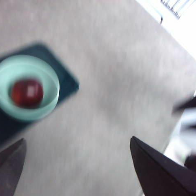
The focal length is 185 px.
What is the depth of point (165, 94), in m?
0.593
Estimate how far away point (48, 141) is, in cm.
37.2
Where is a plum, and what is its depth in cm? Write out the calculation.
Location: (27, 93)
Endpoints: (11, 93), (42, 93)
Apparent size = 42 − 11 = 31 px
Real size ≈ 6.1 cm
Distance from the camera = focal length × real size ÷ apparent size = 185 × 6.1 ÷ 31 = 36.4 cm
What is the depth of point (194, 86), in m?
0.684
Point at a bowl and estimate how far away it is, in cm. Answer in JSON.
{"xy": [49, 100], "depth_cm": 37.8}
